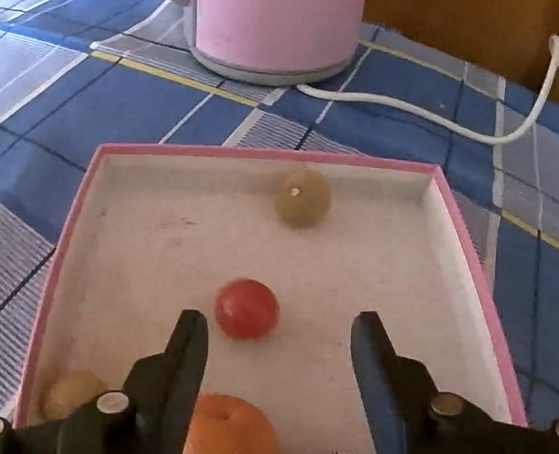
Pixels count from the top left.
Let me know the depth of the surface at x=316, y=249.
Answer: approx. 217 millimeters
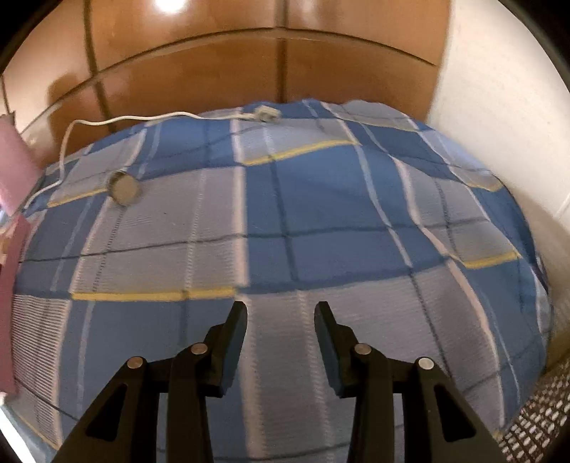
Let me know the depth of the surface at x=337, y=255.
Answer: approx. 166 millimeters
